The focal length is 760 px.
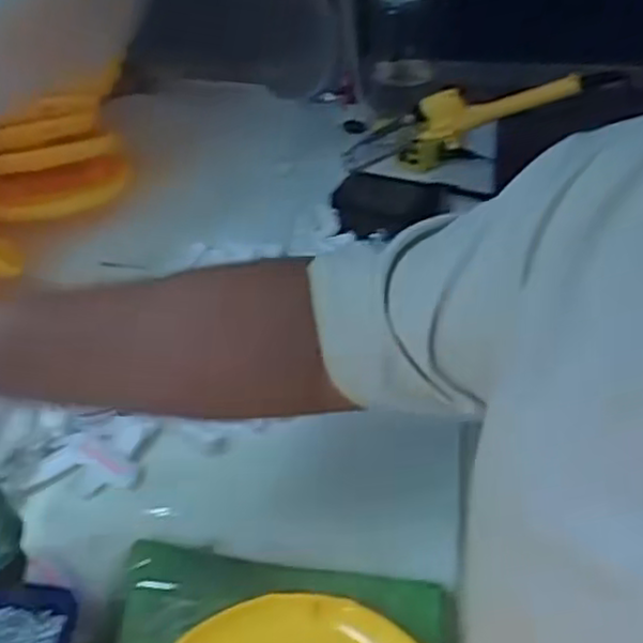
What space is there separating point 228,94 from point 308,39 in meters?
0.158

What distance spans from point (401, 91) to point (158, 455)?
0.537 m

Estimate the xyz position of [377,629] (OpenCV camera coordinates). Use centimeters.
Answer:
(3.3, 18.5, 45.3)

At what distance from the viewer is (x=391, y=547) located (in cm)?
52.4

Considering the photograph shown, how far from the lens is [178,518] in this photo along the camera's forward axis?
560mm

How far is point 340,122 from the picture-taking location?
3.118 ft

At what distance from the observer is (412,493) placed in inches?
21.73

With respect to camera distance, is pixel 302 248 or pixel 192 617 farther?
pixel 302 248

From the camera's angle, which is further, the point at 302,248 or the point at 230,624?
the point at 302,248

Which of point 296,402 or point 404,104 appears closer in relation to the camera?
point 296,402

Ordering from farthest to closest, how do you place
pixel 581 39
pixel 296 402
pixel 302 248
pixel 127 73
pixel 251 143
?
pixel 581 39, pixel 127 73, pixel 251 143, pixel 302 248, pixel 296 402

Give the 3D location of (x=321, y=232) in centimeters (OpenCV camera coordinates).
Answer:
(0.0, -9.2, 78.8)

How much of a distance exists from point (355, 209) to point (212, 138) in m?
0.200

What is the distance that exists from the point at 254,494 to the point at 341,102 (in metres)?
0.588

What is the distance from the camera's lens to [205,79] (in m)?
0.946

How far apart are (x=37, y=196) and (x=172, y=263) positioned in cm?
18.7

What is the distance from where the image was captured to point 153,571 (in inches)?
20.04

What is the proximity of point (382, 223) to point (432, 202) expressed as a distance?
0.192ft

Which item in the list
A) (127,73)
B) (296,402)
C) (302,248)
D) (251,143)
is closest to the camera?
(296,402)

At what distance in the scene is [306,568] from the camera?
1.693 ft

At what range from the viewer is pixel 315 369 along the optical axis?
43.9cm

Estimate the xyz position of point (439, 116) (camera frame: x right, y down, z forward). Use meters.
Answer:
(0.109, -0.190, 0.703)

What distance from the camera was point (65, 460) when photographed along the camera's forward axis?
596 millimetres
